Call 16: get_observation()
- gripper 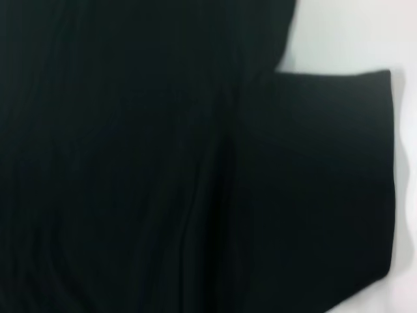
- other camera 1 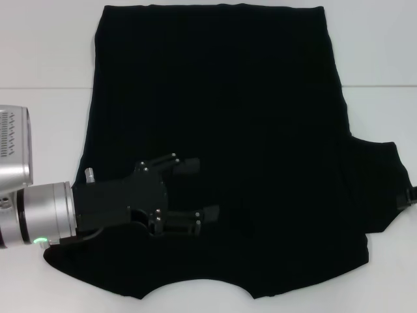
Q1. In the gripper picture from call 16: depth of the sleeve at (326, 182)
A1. 9.5 in

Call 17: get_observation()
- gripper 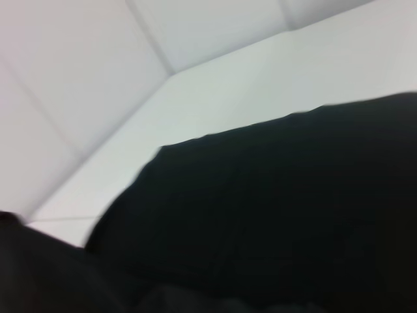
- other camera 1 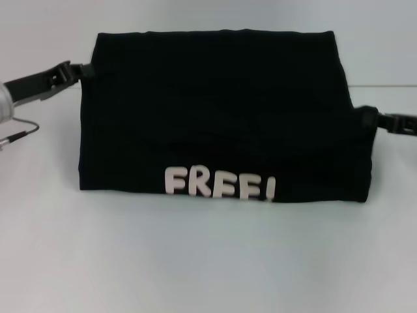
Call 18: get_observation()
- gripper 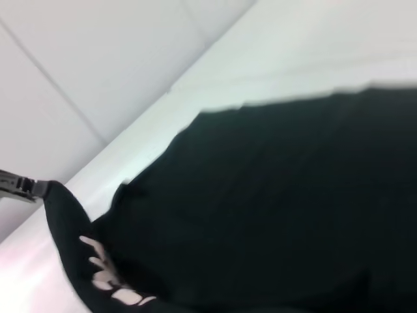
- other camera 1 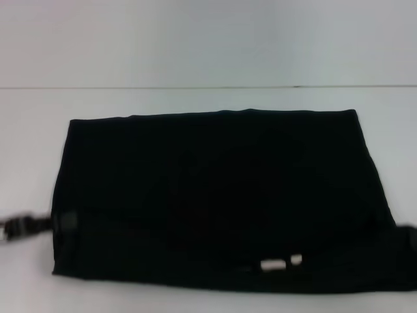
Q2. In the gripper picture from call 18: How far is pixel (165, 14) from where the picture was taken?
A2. 39.7 in

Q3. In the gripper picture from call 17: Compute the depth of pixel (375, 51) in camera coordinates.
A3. 25.0 in

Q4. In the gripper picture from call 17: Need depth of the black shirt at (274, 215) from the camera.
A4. 17.2 in

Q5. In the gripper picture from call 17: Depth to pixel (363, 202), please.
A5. 15.1 in

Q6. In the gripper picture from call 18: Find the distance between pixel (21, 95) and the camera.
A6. 33.3 in

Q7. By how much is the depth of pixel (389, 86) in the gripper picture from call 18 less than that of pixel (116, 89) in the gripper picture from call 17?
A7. 24.0 in

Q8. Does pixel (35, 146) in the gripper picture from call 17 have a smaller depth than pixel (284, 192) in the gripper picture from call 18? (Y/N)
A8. N

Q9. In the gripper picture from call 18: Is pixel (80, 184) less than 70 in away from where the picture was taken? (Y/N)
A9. Y

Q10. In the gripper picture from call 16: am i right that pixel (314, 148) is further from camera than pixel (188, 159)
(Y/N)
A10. N

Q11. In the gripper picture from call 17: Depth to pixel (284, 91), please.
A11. 27.3 in

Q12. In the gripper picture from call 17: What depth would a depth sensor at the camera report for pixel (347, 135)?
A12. 19.0 in

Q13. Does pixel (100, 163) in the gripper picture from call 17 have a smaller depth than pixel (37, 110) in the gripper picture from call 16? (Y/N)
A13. N

